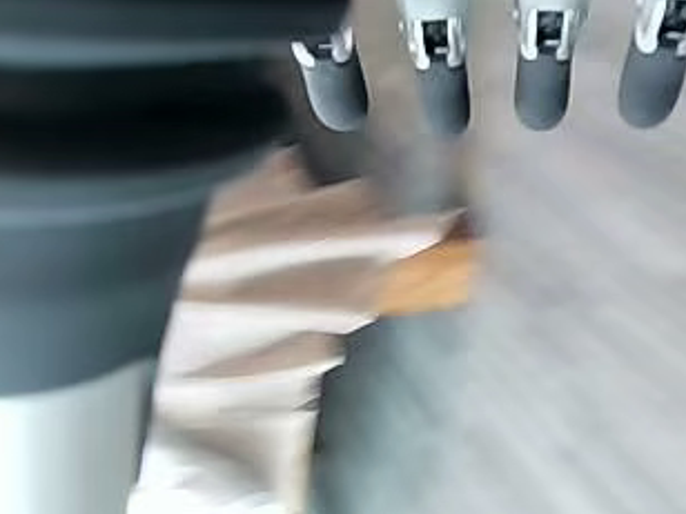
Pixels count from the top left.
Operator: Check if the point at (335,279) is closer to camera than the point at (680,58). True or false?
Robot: False.
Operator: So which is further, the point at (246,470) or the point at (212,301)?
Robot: point at (246,470)
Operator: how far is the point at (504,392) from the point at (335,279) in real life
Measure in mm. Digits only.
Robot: 298
